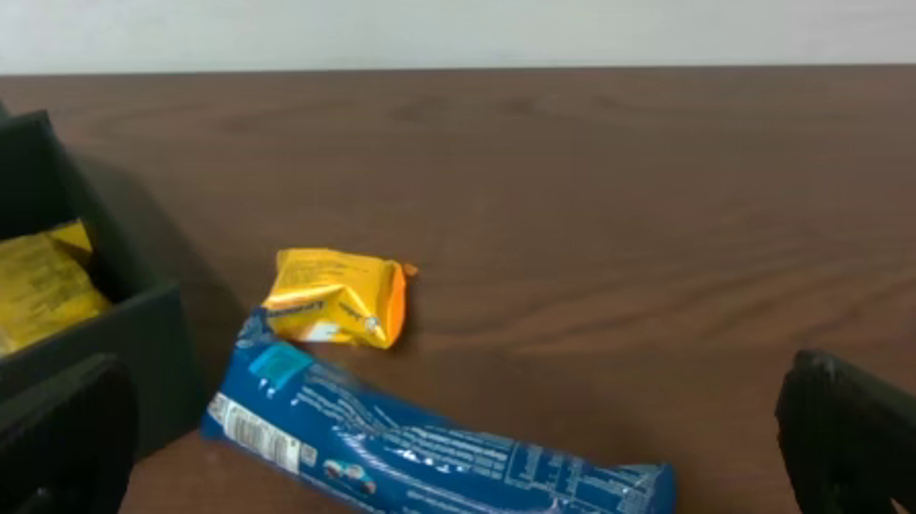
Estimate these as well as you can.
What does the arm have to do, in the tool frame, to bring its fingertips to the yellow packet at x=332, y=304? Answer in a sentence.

You'd move 57 mm to the left, 118 mm down and 180 mm forward.

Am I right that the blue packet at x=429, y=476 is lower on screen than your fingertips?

Yes.

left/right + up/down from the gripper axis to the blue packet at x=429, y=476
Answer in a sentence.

The sideways and vertical offset from the gripper's axis to the blue packet at x=429, y=476 is 8 mm to the left and 118 mm down.

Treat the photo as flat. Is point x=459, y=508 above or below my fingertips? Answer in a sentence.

In the photo, point x=459, y=508 is below the fingertips.

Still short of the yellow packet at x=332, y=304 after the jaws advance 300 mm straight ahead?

no

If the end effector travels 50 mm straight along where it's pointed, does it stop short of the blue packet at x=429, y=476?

yes

